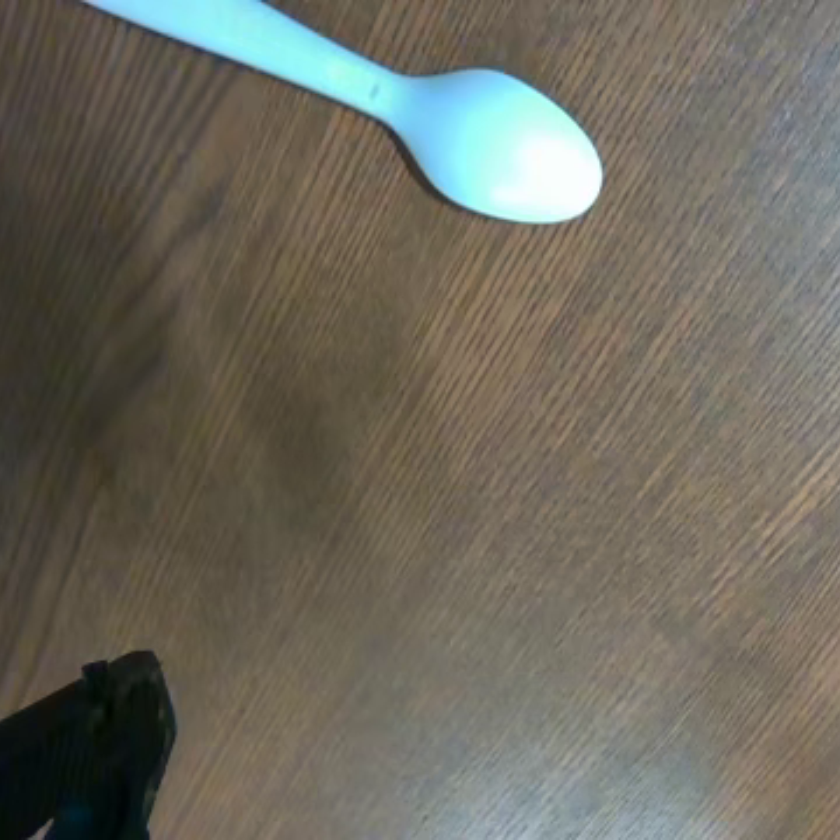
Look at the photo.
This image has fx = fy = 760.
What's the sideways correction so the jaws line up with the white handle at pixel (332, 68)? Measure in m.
left by 0.053 m

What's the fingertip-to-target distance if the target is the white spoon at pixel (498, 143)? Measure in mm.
141 mm

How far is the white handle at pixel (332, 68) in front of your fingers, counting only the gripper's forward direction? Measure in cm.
14.2 cm

